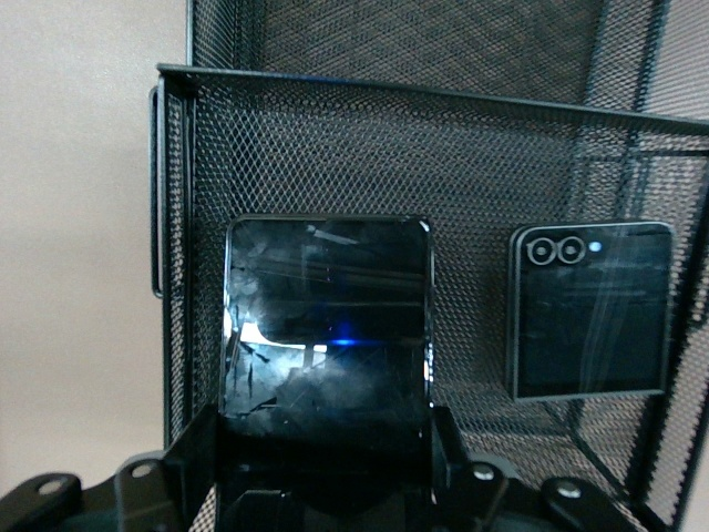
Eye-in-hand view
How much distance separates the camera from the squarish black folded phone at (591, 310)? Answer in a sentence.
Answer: The camera sees the squarish black folded phone at (591, 310) at a depth of 19.3 centimeters.
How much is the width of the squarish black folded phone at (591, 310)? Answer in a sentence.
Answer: The squarish black folded phone at (591, 310) measures 7.4 centimeters across.
